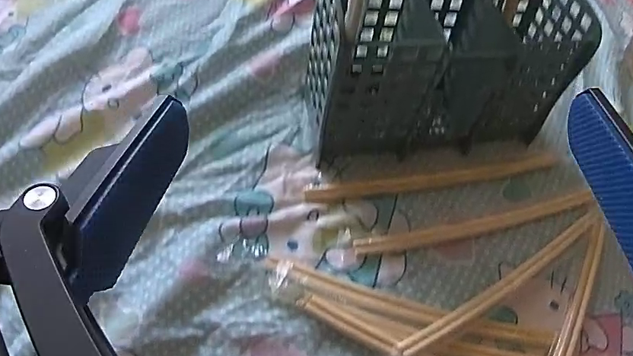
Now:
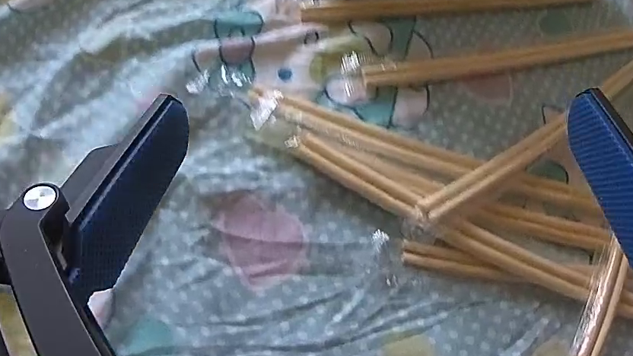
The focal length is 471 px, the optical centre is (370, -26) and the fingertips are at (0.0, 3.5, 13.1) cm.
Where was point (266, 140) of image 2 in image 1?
[279, 298]
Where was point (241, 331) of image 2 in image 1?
out of view
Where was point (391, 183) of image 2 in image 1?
[375, 330]
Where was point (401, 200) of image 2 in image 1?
[383, 342]
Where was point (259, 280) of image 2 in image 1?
out of view
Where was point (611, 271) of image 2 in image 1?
out of view
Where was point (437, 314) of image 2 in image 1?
out of view
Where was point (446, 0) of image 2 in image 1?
[423, 179]
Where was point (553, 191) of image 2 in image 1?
[503, 331]
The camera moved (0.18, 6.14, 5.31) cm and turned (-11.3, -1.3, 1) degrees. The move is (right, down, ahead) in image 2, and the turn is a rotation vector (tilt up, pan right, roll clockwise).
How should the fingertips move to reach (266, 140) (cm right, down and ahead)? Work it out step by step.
Same point in image 1: (279, 298)
Lens distortion: too large to triangulate
Depth ≈ 18.1 cm
Right of the camera ≈ -4.3 cm
Down from the camera ≈ 6.8 cm
From the fingertips = (right, down, depth) − fingertips = (-4.3, 6.8, 18.1) − (0.0, 3.5, 13.1) = (-4.3, 3.3, 5.0) cm
Is that point where the fingertips would close? no
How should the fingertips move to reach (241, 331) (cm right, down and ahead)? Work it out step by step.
Same point in image 1: out of view, so can't triangulate
Depth ≈ 12.3 cm
Right of the camera ≈ -4.5 cm
Down from the camera ≈ 12.4 cm
From the fingertips = (right, down, depth) − fingertips = (-4.5, 12.4, 12.3) − (0.0, 3.5, 13.1) = (-4.5, 8.9, -0.8) cm
Is that point where the fingertips would close? no
